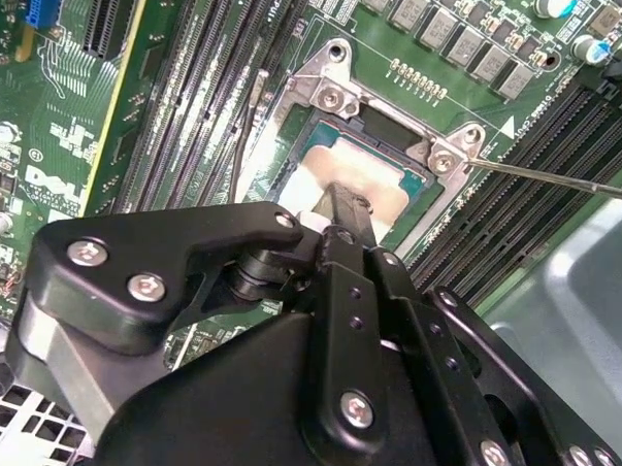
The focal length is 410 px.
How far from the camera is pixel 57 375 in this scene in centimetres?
6.8

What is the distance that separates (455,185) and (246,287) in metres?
0.092

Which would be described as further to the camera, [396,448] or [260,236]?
[260,236]

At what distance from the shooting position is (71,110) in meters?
0.147

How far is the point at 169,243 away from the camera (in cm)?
8.1

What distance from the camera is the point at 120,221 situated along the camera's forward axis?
0.080m

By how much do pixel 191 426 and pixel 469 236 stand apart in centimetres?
14.1

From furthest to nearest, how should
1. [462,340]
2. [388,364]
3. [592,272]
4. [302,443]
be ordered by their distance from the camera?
1. [592,272]
2. [462,340]
3. [388,364]
4. [302,443]

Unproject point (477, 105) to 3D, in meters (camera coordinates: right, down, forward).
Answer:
(0.058, -0.044, 0.141)

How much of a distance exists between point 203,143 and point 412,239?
3.58 inches

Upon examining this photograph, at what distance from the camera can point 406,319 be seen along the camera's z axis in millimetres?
96

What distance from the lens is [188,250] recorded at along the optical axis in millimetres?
83

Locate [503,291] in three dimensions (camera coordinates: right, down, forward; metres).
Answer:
(0.087, 0.026, 0.182)

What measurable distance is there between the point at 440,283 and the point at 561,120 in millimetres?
80

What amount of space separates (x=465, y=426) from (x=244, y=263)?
2.47 inches

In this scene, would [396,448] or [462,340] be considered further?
[462,340]

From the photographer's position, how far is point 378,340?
8.0cm

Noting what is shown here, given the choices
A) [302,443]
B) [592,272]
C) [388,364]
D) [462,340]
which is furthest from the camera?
[592,272]

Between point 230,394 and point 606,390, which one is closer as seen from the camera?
point 230,394

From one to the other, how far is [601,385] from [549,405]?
6.0 centimetres

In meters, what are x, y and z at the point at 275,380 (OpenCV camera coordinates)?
(-0.006, 0.025, 0.069)

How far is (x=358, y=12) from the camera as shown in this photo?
0.127m

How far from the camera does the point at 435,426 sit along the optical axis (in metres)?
0.073
